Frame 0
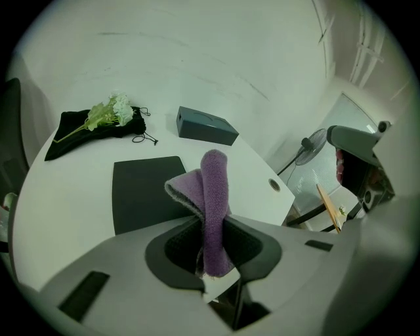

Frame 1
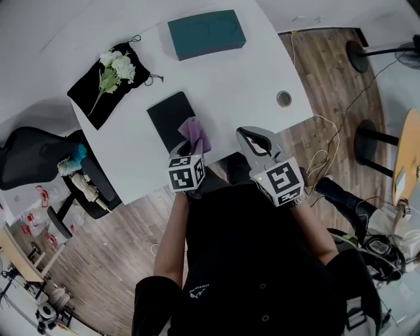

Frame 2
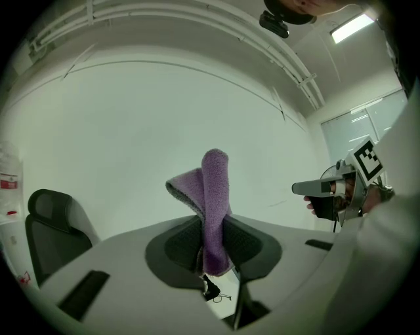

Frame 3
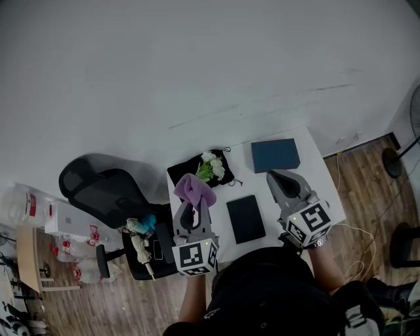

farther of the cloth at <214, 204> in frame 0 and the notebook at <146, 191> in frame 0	the notebook
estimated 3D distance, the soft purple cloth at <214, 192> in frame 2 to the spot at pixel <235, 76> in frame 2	48.0in
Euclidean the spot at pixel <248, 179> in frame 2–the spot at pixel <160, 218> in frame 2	21.1in
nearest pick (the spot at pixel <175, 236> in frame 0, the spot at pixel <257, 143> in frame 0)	the spot at pixel <175, 236> in frame 0
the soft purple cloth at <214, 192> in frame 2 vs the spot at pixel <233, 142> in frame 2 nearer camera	the soft purple cloth at <214, 192> in frame 2
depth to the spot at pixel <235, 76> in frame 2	31.1in
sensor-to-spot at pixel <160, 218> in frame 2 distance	15.1in
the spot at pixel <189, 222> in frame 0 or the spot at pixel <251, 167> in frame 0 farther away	the spot at pixel <251, 167> in frame 0
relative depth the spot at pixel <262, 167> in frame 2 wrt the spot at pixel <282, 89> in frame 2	-26.0in
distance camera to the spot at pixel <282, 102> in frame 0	28.1in
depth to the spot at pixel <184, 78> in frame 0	12.8in
